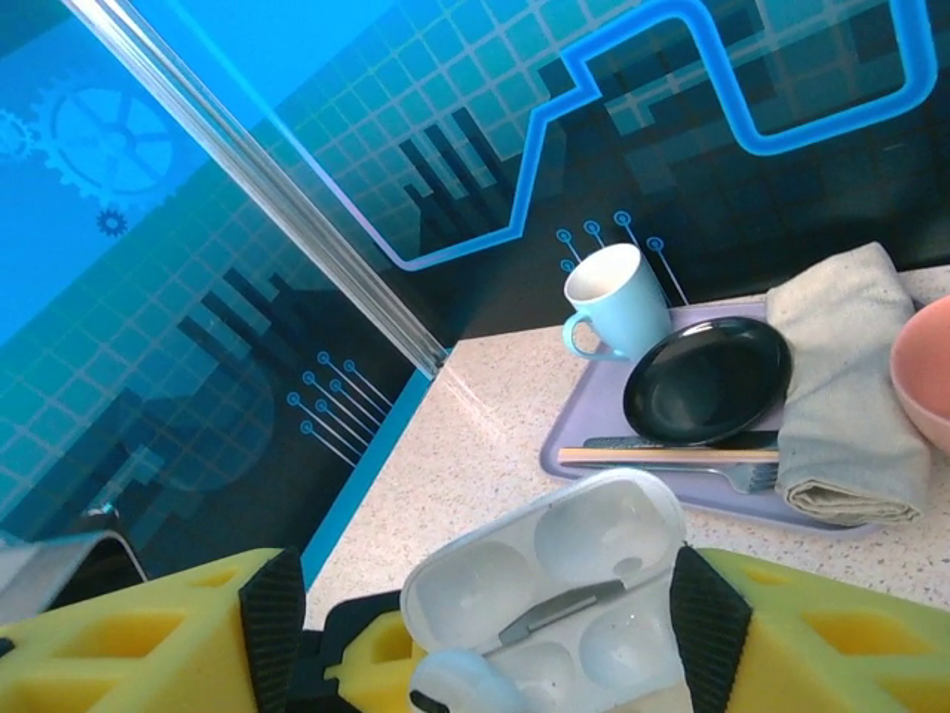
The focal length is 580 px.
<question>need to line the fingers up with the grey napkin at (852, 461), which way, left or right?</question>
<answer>Right</answer>
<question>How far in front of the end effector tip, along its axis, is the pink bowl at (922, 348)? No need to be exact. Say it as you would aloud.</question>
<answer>Two hundred seventy millimetres</answer>
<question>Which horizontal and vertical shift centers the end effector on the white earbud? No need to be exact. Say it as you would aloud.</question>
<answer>Left six millimetres, then down twenty-seven millimetres</answer>
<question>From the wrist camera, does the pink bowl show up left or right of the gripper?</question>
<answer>Right</answer>
